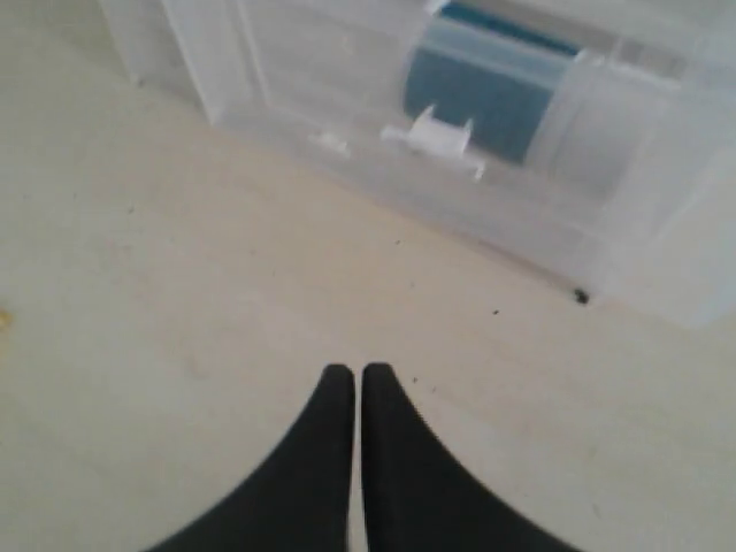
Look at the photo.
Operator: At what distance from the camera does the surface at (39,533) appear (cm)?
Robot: 24.7 centimeters
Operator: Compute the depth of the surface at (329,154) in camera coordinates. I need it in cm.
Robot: 37.8 centimeters
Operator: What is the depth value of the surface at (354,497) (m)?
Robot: 0.106 meters
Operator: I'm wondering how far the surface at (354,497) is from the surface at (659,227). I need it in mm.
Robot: 237 millimeters
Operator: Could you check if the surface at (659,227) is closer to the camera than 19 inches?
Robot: yes
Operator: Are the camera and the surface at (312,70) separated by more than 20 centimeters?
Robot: yes
